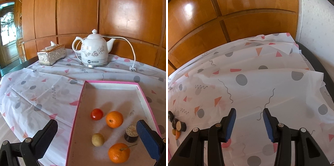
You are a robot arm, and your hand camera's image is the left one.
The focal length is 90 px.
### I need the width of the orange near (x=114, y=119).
roughly 3.8 cm

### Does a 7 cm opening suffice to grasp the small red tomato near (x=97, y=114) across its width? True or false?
true

